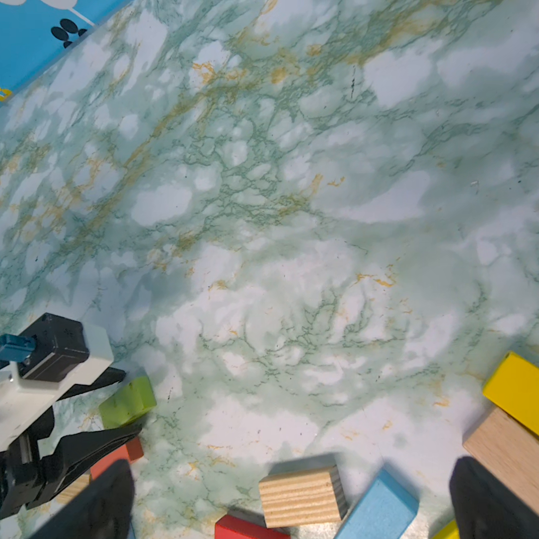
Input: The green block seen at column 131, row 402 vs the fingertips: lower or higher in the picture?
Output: Higher.
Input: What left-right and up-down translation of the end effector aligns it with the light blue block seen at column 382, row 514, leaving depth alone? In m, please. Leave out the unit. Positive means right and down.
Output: (0.059, 0.117)
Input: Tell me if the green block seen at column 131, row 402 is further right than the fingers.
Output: No.
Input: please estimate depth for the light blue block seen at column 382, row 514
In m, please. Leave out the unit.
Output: 0.202
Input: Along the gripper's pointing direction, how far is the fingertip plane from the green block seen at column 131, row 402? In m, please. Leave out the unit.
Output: 0.166
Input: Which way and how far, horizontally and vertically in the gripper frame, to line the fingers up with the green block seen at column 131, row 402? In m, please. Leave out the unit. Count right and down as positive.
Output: (-0.142, 0.137)
